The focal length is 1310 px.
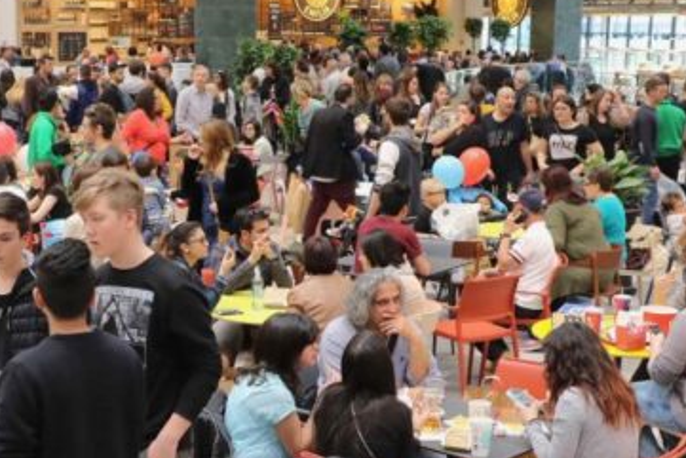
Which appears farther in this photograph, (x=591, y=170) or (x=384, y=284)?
(x=591, y=170)

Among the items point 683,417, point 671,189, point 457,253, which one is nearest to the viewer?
point 683,417

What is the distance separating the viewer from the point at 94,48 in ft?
71.1

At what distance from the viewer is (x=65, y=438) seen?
3.44 meters

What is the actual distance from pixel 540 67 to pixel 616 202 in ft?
34.6

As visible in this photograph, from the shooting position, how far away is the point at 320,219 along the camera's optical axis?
396 inches

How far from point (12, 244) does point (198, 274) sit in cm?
217

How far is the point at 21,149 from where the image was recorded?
1061cm

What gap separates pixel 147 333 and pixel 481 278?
3757 mm

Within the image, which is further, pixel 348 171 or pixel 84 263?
pixel 348 171

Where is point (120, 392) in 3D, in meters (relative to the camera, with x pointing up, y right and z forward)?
(-0.44, -0.60, 3.51)

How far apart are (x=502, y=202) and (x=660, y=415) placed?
4921 mm

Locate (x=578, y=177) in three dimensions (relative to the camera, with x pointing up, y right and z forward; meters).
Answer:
(0.39, 1.81, 10.43)

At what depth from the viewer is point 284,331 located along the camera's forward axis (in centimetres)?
487

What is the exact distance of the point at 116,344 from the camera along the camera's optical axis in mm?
3518

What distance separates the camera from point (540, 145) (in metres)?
11.3

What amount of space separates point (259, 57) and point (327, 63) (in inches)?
48.6

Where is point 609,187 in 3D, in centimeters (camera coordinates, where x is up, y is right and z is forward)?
(26, 170, 871)

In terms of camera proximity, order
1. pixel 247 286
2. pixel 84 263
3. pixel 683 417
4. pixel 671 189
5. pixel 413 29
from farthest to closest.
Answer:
pixel 413 29
pixel 671 189
pixel 247 286
pixel 683 417
pixel 84 263

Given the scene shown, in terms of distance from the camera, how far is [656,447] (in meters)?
5.87

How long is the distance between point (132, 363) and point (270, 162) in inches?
425

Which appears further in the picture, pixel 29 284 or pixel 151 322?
pixel 29 284

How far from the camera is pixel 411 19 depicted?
2307cm
